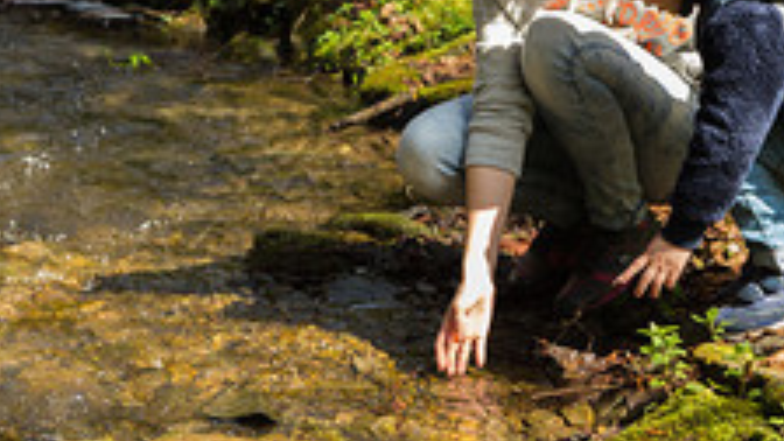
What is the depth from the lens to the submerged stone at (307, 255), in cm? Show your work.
Opposite edges: (246, 253), (367, 260)
Real span across the view: about 37.8 cm
Span in the image = sqrt((367 - 246)^2 + (260 - 253)^2) = 121 px
Focal length: about 1270 px
Distance from the camera = focal length * real span / span in the image = 1270 * 37.8 / 121 = 396.7 cm
